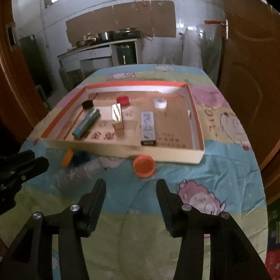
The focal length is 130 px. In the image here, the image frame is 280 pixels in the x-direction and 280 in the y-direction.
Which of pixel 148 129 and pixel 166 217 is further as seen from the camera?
pixel 148 129

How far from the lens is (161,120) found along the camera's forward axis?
25.5cm

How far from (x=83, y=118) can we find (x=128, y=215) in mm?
232

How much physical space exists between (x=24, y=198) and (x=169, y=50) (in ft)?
7.128

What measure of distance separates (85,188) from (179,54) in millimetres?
2114

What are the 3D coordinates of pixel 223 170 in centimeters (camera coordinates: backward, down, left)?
(-17.4, 4.5, -13.0)

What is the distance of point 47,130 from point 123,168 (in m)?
0.188

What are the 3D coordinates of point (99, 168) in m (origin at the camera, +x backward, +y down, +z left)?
(-0.178, 0.040, 0.057)

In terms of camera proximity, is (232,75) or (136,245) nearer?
(136,245)

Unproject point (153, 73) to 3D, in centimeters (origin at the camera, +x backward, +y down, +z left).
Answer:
(-46.5, -25.3, -5.3)

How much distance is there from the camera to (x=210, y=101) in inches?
12.30

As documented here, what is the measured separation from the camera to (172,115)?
26.4cm

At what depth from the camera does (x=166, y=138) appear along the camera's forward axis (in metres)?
0.225

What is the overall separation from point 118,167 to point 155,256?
0.445 ft

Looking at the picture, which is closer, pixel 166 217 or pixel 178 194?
pixel 166 217

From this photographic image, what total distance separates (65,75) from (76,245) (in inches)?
90.95

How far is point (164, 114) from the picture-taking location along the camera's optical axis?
267 millimetres

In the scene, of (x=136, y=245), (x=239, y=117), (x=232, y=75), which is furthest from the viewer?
(x=232, y=75)

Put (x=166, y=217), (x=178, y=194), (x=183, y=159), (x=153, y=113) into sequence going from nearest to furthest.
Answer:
1. (x=166, y=217)
2. (x=178, y=194)
3. (x=183, y=159)
4. (x=153, y=113)

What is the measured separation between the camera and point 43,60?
1805 millimetres

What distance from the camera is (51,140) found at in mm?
206

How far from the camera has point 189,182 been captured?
16.8cm

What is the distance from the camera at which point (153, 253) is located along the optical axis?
108 mm
